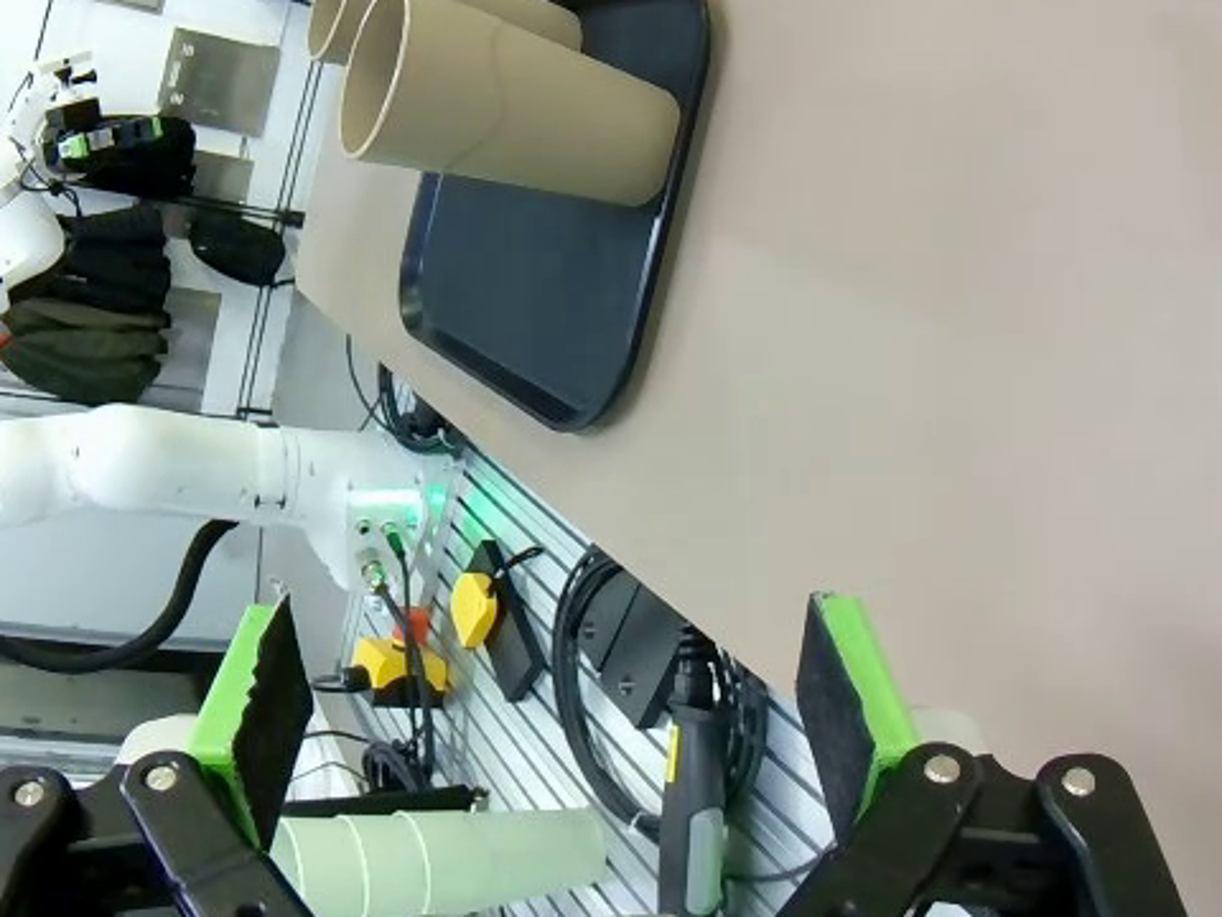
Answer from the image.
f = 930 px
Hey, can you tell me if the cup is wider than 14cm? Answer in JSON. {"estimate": false}
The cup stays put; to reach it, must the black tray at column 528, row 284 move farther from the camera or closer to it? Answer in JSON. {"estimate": "closer"}
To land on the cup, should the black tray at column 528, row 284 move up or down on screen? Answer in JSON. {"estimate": "up"}
